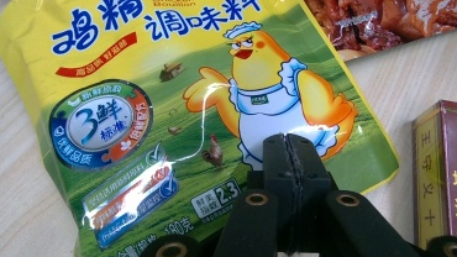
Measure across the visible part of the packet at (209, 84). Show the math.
True size ≈ 14.1 cm
Edges: (41, 149), (327, 39)
Size in pixels = √((327 - 41)² + (149 - 39)²) = 306 px
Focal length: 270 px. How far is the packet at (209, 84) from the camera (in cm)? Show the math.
Depth = focal length × true size / size in pixels = 270 × 14.1 / 306 = 12.4 cm
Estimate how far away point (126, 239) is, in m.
0.098
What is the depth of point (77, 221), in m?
0.101
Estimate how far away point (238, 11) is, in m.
0.137
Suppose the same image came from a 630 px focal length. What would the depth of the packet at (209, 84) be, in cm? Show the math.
Depth = focal length × true size / size in pixels = 630 × 14.1 / 306 = 29.0 cm
